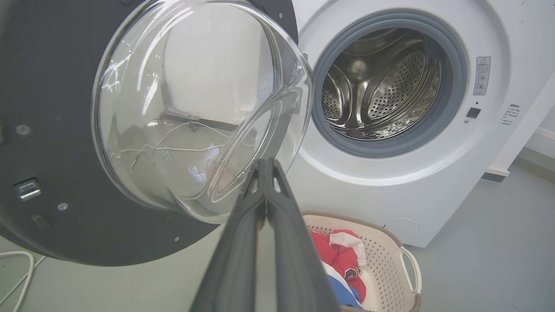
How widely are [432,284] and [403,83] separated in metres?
0.687

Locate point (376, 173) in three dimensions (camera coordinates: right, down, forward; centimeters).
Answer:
(28.1, 6.5, 58.9)

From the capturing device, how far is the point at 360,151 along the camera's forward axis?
571 millimetres

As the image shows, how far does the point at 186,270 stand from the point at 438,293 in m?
0.713

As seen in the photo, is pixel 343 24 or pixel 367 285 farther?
pixel 367 285

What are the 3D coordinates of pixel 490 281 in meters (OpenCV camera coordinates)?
(0.670, 0.413, 0.617)

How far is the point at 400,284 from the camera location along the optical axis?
0.490 m

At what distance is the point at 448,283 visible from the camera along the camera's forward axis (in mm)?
606

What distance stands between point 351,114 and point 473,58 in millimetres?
499

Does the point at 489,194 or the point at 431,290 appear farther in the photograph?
the point at 489,194

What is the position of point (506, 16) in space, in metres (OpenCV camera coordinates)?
(0.425, -0.246, 0.358)

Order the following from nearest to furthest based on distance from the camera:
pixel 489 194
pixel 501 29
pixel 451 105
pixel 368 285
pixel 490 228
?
pixel 501 29 < pixel 451 105 < pixel 368 285 < pixel 490 228 < pixel 489 194

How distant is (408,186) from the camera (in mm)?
573

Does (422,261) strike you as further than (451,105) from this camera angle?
Yes

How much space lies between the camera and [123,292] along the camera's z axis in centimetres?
51.5

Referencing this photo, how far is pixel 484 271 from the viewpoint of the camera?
0.648 m

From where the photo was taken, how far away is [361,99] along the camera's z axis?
86.6cm

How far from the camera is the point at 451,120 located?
0.487 m

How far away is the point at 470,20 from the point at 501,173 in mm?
1165

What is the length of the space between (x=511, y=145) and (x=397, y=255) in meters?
1.048

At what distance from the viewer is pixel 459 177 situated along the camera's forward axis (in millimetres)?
530

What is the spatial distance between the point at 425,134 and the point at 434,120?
0.127ft

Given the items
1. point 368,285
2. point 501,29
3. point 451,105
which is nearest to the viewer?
point 501,29
